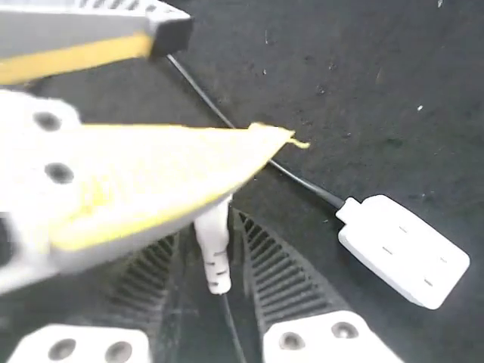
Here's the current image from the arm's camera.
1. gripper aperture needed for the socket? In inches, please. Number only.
1.2
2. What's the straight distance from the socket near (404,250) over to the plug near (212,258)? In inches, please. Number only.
3.4
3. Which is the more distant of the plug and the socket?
socket
